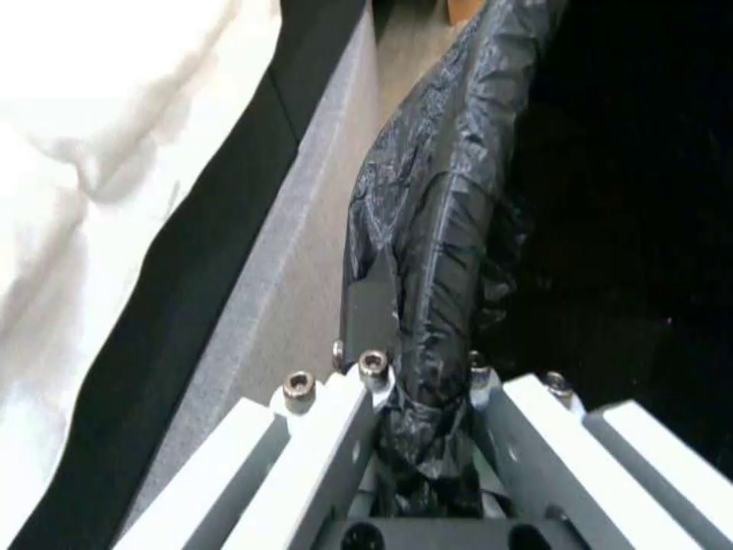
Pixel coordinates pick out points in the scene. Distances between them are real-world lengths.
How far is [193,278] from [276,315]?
0.268 feet

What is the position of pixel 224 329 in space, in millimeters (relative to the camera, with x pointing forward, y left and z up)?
(326, 122, -36)

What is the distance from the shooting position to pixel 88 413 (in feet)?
0.721

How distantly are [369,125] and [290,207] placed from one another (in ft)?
0.960

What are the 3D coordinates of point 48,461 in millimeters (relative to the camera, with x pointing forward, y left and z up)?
(167, 142, -63)

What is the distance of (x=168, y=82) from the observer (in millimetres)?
216

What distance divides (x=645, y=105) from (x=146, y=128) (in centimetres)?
25.9

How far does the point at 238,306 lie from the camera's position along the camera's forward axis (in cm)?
33.9

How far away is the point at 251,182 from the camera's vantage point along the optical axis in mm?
374

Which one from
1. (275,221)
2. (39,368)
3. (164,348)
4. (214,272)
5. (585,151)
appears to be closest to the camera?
(39,368)

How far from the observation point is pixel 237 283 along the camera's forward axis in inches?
13.87

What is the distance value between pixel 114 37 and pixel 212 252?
6.14 inches

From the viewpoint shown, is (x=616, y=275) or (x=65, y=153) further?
(x=616, y=275)

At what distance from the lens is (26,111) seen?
0.499 ft

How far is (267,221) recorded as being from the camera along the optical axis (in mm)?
397

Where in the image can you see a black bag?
[435, 228]

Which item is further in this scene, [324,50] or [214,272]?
[324,50]

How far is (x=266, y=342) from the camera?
1.124ft
